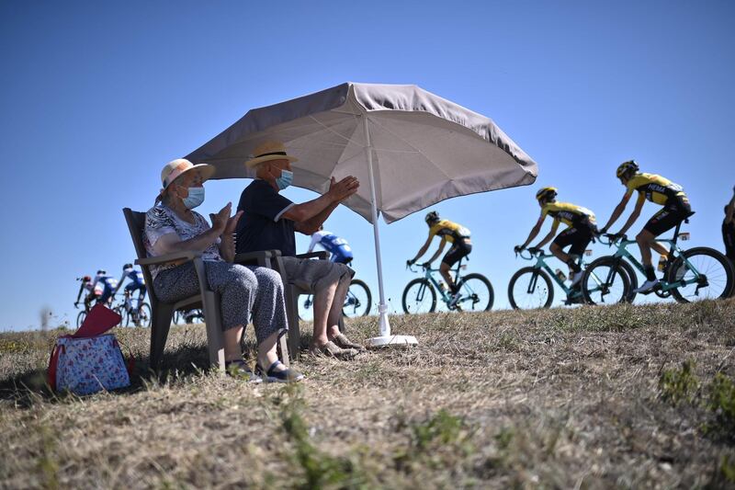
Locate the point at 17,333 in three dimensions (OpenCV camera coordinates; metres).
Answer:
(-5.47, 1.38, 9.51)

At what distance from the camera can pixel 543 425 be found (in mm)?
2557

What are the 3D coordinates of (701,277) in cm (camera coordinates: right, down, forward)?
(449, 43, 816)

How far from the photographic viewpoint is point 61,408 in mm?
3301

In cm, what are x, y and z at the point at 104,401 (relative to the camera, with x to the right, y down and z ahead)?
(-149, 89, 345)

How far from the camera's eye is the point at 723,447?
258cm

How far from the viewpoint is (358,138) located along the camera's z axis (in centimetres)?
596

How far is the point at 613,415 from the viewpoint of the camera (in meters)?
2.88

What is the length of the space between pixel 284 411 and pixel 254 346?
119 inches

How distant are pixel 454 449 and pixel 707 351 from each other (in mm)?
3348

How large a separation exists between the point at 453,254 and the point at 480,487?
10.5 meters

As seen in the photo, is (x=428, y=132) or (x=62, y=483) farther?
(x=428, y=132)

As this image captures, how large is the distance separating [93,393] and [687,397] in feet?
11.5

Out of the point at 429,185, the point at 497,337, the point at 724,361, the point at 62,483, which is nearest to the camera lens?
the point at 62,483

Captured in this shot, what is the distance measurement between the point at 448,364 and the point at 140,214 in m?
2.49

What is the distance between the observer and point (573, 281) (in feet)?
33.0

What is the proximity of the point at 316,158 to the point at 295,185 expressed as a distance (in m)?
0.40

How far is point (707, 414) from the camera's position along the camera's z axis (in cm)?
298

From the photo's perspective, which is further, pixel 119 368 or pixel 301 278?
pixel 301 278

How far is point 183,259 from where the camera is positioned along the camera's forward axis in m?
3.95

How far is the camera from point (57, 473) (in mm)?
2383

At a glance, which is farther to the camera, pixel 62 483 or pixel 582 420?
pixel 582 420

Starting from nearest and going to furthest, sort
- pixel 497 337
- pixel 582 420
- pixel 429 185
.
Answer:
1. pixel 582 420
2. pixel 497 337
3. pixel 429 185
